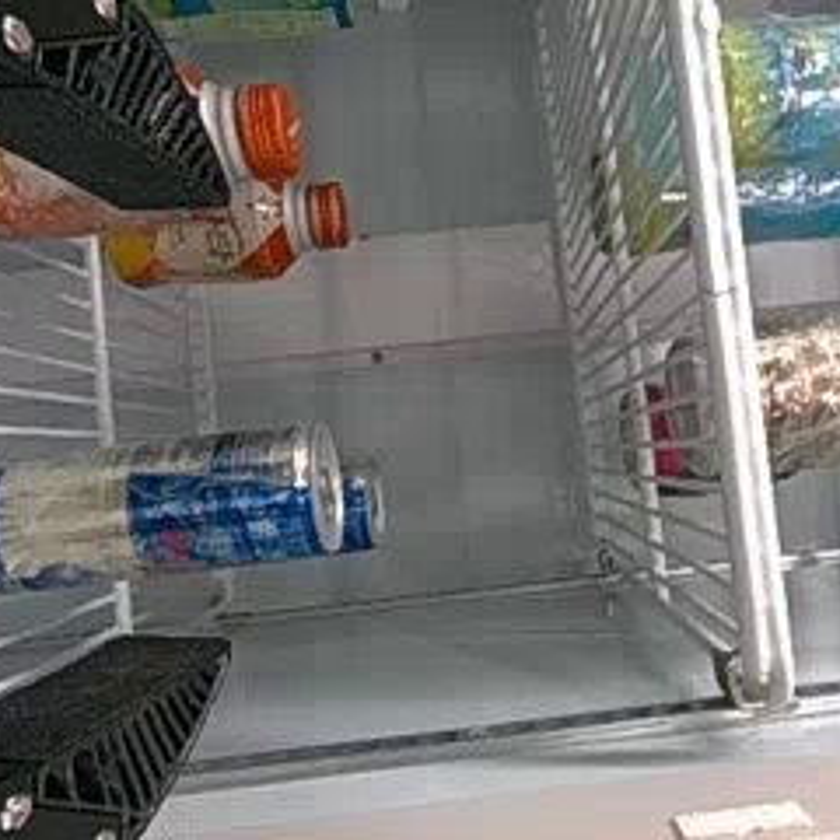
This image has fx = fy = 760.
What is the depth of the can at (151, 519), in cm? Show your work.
Physical span ≈ 4.8 cm
Opposite edges: (143, 447), (158, 572)
Span in the image = √((158 - 143)² + (572 - 447)²) = 126 px
Depth = focal length · physical span / span in the image = 760 · 4.8 / 126 = 29.0 cm
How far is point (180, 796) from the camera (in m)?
0.263
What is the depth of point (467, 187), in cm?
59.1
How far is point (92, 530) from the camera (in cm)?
28.1
